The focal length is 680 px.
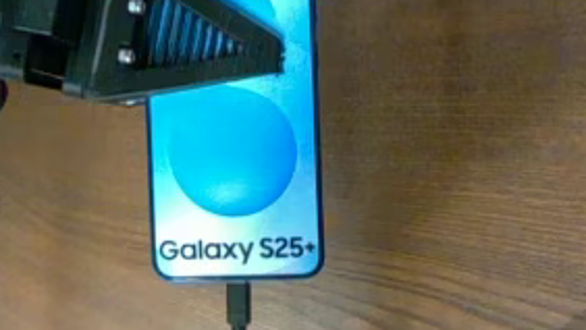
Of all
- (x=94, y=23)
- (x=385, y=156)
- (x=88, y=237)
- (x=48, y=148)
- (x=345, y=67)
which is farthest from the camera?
(x=48, y=148)

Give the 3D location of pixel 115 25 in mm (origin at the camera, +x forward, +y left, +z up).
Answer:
(258, 69, 54)

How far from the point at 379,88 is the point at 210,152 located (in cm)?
9.2

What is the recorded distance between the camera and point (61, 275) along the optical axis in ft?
1.952

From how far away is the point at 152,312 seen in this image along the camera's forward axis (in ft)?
1.548

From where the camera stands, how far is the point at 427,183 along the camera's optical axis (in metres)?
0.301

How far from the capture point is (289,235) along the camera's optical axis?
11.08 inches

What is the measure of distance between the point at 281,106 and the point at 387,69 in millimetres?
66

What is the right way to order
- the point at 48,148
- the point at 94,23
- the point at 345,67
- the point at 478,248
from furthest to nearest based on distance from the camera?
1. the point at 48,148
2. the point at 345,67
3. the point at 478,248
4. the point at 94,23

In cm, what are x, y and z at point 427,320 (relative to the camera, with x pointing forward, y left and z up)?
(29.8, -5.8, -6.7)

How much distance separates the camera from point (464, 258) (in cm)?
28.5

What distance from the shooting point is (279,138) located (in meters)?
0.280

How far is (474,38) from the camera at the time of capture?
11.20 inches

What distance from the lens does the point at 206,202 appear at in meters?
0.282

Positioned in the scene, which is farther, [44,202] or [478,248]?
[44,202]

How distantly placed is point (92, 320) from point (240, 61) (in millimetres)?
352

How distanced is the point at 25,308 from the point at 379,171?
0.476 meters

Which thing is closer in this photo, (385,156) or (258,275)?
(258,275)

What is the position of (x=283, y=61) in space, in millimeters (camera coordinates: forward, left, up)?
(277, 4, 43)

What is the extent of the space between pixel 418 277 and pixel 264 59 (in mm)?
118

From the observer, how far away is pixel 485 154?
0.917ft

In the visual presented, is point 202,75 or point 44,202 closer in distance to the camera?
point 202,75

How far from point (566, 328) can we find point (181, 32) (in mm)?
182
